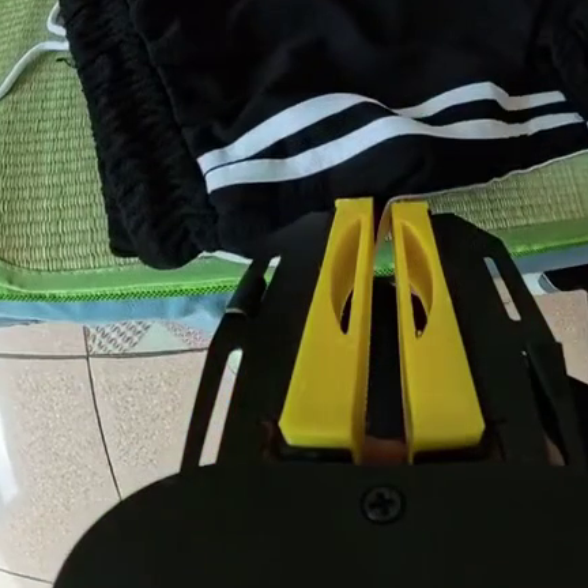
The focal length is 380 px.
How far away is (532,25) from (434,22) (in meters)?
0.10

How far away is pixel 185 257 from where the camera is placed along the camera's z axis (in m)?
0.21

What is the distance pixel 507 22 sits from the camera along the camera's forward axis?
9.46 inches

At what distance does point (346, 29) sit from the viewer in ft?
0.74

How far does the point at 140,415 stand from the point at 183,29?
0.78 metres

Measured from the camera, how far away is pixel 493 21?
0.24 meters

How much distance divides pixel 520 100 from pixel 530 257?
5.27 inches

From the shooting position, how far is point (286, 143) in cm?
20.8

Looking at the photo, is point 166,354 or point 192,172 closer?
point 192,172

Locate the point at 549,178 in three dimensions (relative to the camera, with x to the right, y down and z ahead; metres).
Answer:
(0.216, -0.093, 0.266)

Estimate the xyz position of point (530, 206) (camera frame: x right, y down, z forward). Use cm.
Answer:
(19.0, -6.7, 26.4)

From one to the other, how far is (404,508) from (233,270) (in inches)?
7.97

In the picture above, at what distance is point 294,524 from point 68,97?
0.29 metres

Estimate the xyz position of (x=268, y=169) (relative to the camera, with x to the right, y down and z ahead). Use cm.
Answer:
(-1.6, -6.8, 20.7)

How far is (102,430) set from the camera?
804mm

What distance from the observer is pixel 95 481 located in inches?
31.88

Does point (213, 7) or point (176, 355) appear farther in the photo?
point (176, 355)

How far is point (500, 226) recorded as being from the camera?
0.854ft

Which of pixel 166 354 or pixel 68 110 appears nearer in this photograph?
pixel 68 110

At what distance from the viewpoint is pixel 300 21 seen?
0.735 feet

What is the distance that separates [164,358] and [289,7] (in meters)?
0.72
